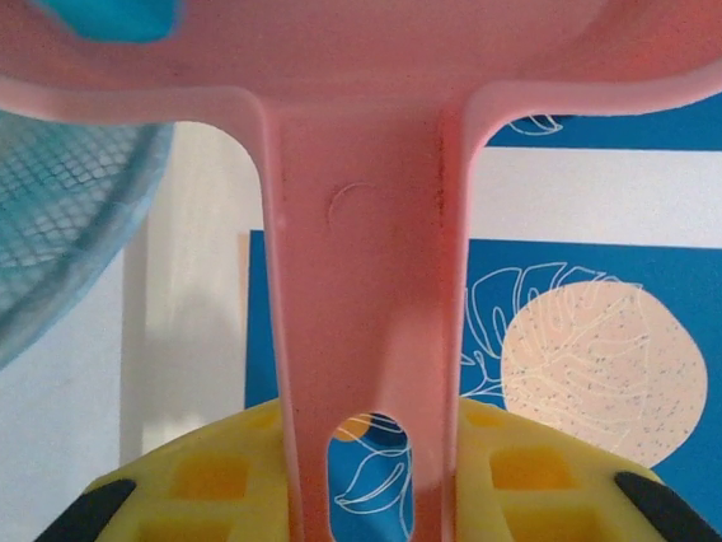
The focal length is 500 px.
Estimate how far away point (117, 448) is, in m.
0.581
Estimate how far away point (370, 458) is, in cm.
62.3
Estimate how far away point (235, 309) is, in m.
0.642
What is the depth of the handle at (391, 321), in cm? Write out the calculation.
Actual size ≈ 2.6 cm
Opposite edges: (275, 324), (462, 320)
Apparent size = √((462 − 275)² + (324 − 320)²) = 187 px
Depth = focal length × actual size ÷ apparent size = 500 × 2.6 ÷ 187 = 7.0 cm
